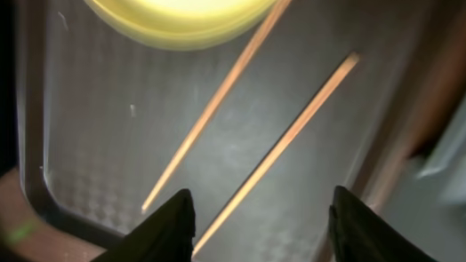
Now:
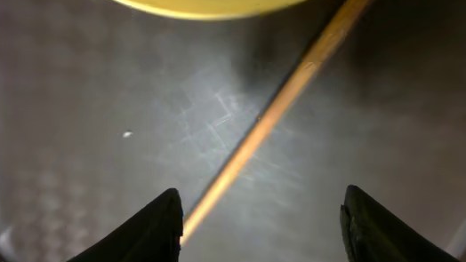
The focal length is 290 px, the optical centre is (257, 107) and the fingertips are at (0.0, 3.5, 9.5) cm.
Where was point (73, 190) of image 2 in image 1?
[97, 148]
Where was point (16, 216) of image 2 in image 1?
[58, 163]
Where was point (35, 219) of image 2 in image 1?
[71, 168]
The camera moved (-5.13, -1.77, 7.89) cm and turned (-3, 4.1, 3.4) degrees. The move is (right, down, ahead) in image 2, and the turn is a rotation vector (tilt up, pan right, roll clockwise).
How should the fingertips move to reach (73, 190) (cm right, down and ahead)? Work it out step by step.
In image 1: (97, 148)
Lens distortion: small
Without the rotation = (97, 148) rotated by (3, -4.1, -3.4) degrees = (72, 144)
Shift in y = 144 - 190 = -46 px
Pixels from centre = 144 - 107 = 37 px
Depth = (focal length × move down - pixels from centre × move ahead) / shift = (290 × (-1.77) - 37 × 7.89) / (-46) = (-513.3 - 291.93) / (-46) = -805.23 / (-46) = 17.5 cm
Right of the camera = (x - centre x) × depth / focal length = (73 - 257) × 17.5 / 290 = -11.1 cm
Down from the camera = (y - centre y) × depth / focal length = (190 - 107) × 17.5 / 290 = 5.0 cm
From the fingertips = (right, down, depth) - fingertips = (-11.1, 5.0, 17.5) - (0.0, 3.5, 9.5) = (-11.1, 1.5, 8.0) cm
If I closed now, would that point be between the fingertips? no
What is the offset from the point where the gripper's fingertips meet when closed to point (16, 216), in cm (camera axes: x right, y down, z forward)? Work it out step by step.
In image 1: (58, 163)
Lens distortion: small
Without the rotation = (58, 163) rotated by (3, -4.1, -3.4) degrees = (32, 163)
Shift in y = 163 - 216 = -53 px
Pixels from centre = 163 - 107 = 56 px
Depth = (focal length × move down - pixels from centre × move ahead) / shift = (290 × (-1.77) - 56 × 7.89) / (-53) = (-513.3 - 441.84) / (-53) = -955.14 / (-53) = 18.0 cm
Right of the camera ≈ -15.1 cm
Down from the camera ≈ 6.9 cm
From the fingertips = (right, down, depth) - fingertips = (-15.1, 6.9, 18.0) - (0.0, 3.5, 9.5) = (-15.1, 3.4, 8.5) cm
If I closed now, would that point be between the fingertips? no
